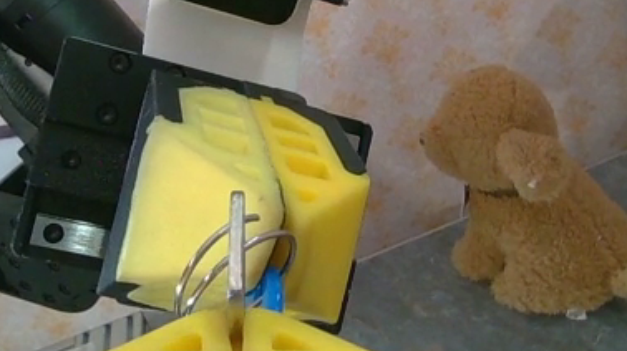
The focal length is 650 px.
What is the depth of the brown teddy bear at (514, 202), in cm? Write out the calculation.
Real size ≈ 22.4 cm
Edge pixels: (443, 99), (589, 310)
Size in pixels = √((589 − 443)² + (310 − 99)²) = 257 px
Depth = focal length × real size / size in pixels = 650 × 22.4 / 257 = 56.7 cm
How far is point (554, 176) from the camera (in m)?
0.496
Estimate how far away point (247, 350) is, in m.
0.078
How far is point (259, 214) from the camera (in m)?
0.115
